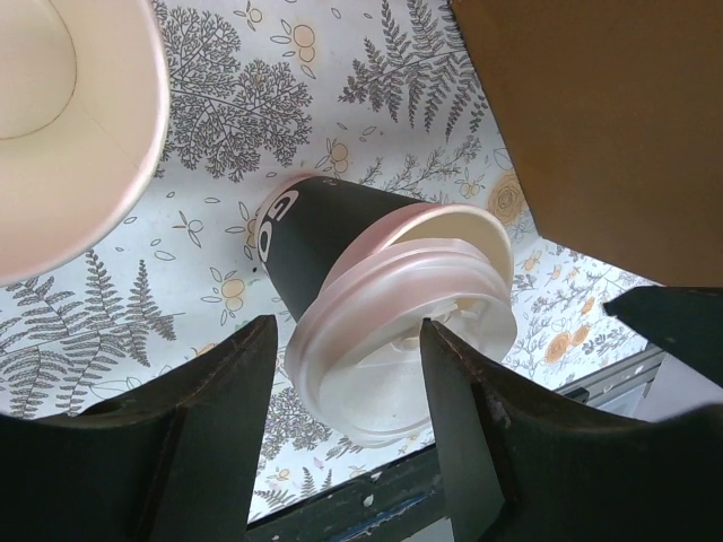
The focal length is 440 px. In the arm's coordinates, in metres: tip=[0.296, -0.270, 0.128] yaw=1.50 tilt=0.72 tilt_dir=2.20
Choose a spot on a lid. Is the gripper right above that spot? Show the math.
Lid: pixel (353, 350)
Spot straight below the gripper: (318, 304)
Gap right in the picture ≈ -0.007 m (measured parallel to the ground, though from here the point appears right of the landing spot)
Gap up in the picture ≈ 0.001 m
Picture right, in the arm's axes = (cos(yaw), sin(yaw)) = (cos(1.50), sin(1.50)) = (0.071, 0.997)
Picture up, in the arm's axes = (-sin(yaw), cos(yaw)) = (-0.997, 0.071)
Move = gap right * picture right + gap up * picture up = -0.007 * (0.071, 0.997) + 0.001 * (-0.997, 0.071) = (-0.001, -0.007) m
Target = tip + move = (0.296, -0.270) + (-0.001, -0.007) = (0.295, -0.277) m
Distance to move = sqrt((-0.001)^2 + (-0.007)^2) = 0.007 m
Lined up (within 0.02 m)? 0.007 < 0.02, so yes
